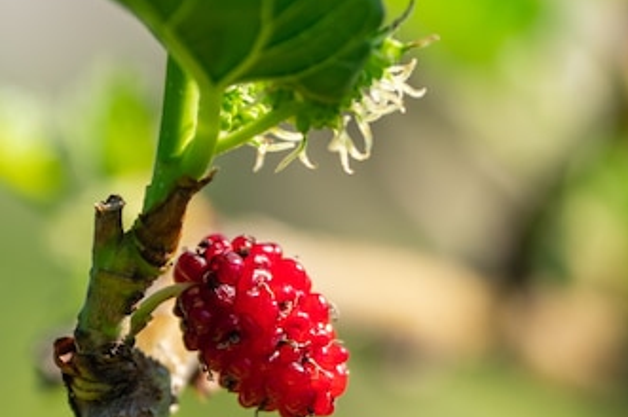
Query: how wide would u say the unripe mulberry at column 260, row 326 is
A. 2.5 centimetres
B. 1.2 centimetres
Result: B.
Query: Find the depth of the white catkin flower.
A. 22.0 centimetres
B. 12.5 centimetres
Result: A.
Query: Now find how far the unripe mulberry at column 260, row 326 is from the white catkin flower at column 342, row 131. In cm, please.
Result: 1.9 centimetres
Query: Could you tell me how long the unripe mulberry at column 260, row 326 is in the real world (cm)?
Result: 1.9 centimetres
